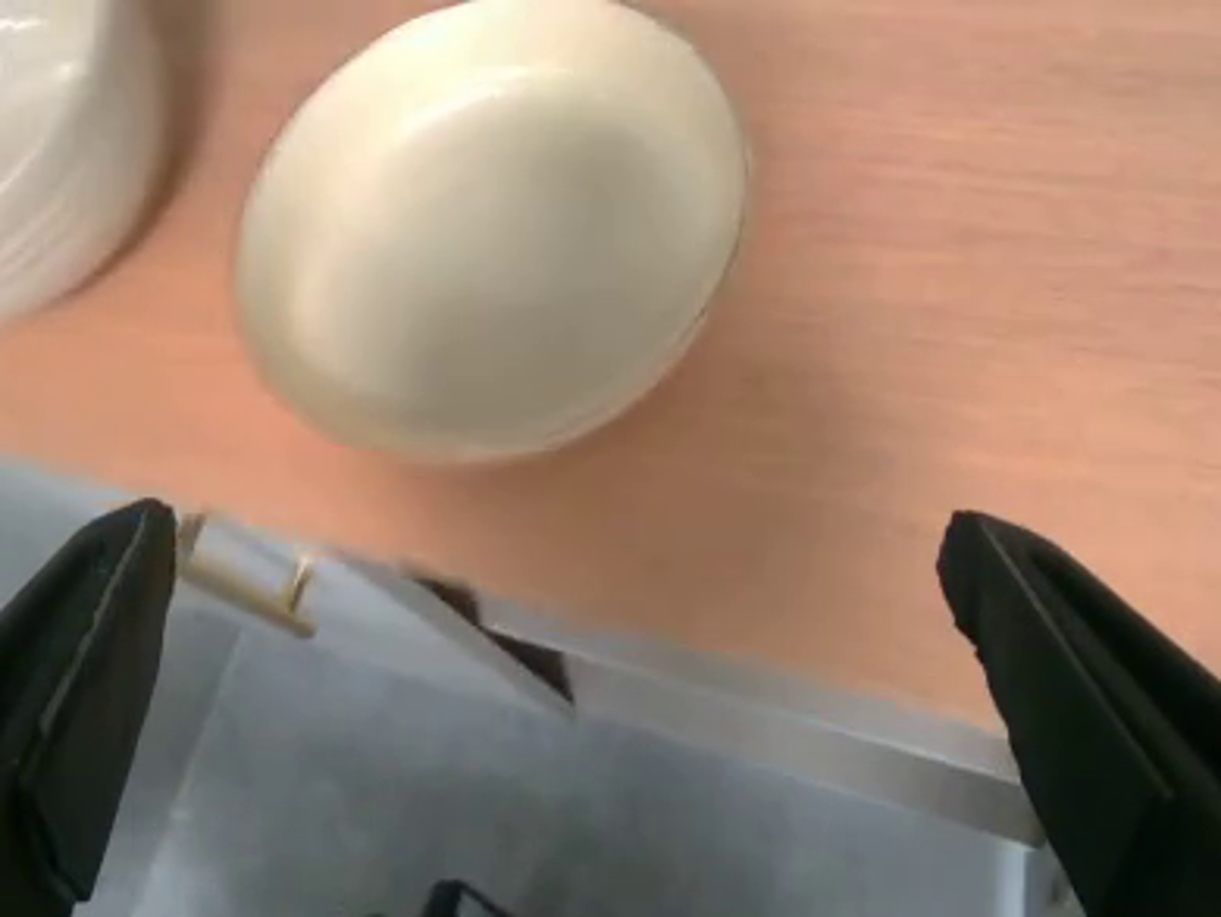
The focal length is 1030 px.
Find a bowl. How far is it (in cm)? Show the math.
Position in the image: (489, 230)
Edge pixels: (239, 231), (740, 231)
Size in pixels = 740 − 239 = 501 px
Actual size ≈ 13.1 cm
Distance = focal length × actual size / size in pixels = 1030 × 13.1 / 501 = 26.9 cm
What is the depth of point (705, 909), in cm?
94.7
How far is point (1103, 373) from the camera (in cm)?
21.2
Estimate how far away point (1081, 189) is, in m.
0.226
